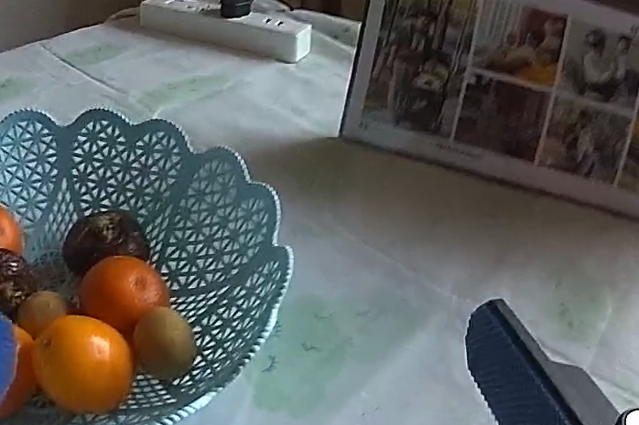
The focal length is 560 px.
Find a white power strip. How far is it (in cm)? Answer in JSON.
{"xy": [269, 33], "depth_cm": 53.9}
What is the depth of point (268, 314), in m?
0.190
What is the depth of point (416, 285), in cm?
28.1
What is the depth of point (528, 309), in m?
0.264
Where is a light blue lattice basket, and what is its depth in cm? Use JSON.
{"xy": [208, 219], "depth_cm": 27.4}
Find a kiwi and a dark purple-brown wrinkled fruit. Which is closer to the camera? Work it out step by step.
Kiwi: pixel (162, 338), depth ≈ 20.0 cm
Dark purple-brown wrinkled fruit: pixel (101, 236), depth ≈ 25.7 cm
Compare the depths: 20.0 < 25.7
Closer: kiwi
